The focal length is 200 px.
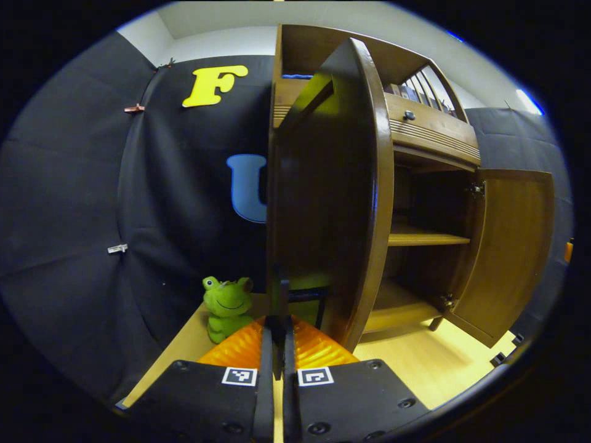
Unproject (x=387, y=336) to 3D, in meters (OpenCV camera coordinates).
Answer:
(0.319, 0.429, 0.498)

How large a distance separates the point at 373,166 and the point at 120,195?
0.926m

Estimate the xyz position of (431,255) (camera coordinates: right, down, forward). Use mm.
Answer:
(510, 139, 598)

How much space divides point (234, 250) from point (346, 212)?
754 millimetres

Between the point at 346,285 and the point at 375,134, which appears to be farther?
the point at 346,285

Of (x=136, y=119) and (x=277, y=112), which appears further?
(x=136, y=119)

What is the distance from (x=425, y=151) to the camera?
0.356m

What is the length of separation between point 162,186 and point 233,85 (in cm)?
62.5

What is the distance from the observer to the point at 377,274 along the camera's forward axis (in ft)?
0.338

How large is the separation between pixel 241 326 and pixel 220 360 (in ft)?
1.739

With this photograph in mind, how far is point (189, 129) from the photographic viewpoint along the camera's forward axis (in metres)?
0.676

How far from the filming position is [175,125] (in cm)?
65.5

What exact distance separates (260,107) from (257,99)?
0.179ft

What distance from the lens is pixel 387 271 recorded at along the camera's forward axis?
0.801 meters

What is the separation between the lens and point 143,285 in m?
0.699

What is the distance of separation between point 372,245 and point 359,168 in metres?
0.049

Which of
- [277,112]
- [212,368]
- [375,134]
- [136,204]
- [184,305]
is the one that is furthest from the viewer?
[184,305]

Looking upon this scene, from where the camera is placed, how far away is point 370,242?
99mm

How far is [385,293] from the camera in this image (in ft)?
2.185

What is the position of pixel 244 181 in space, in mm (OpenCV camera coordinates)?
(-200, -184, 751)

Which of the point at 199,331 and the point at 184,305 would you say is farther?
the point at 184,305

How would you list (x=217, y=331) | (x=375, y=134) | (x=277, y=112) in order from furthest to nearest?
(x=217, y=331), (x=277, y=112), (x=375, y=134)

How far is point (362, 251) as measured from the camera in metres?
0.104
